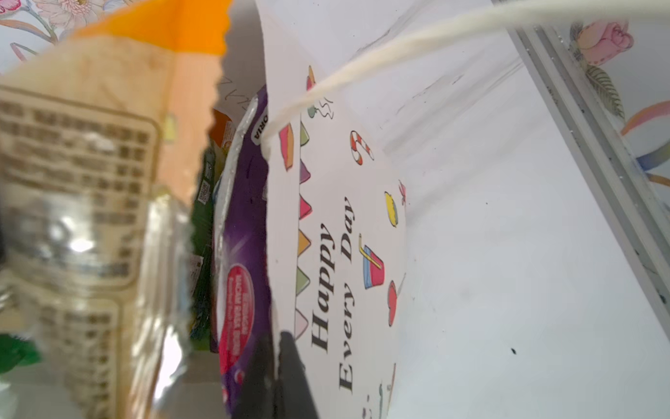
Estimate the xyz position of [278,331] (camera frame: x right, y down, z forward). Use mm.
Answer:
(-16, 30, 90)

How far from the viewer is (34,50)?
48.2 centimetres

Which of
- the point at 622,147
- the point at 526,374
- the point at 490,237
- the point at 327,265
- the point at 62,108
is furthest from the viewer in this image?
the point at 622,147

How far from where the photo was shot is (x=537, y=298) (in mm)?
347

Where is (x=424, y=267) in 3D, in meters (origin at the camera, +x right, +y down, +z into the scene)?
(0.086, 0.051, 0.360)

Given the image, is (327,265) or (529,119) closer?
(327,265)

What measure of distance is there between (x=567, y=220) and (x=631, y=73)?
171mm

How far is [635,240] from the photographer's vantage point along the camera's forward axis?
1.177 ft

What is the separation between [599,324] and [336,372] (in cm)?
30.1

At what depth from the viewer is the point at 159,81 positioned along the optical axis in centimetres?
5.4

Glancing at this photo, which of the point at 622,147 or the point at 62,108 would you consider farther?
the point at 622,147

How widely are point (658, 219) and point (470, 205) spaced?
7.32 inches

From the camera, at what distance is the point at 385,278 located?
0.204m

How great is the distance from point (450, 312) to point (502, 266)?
6.5 cm

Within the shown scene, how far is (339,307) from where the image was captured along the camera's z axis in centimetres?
14.1

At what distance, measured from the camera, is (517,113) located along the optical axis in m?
0.391

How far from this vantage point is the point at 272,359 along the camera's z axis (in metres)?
0.084
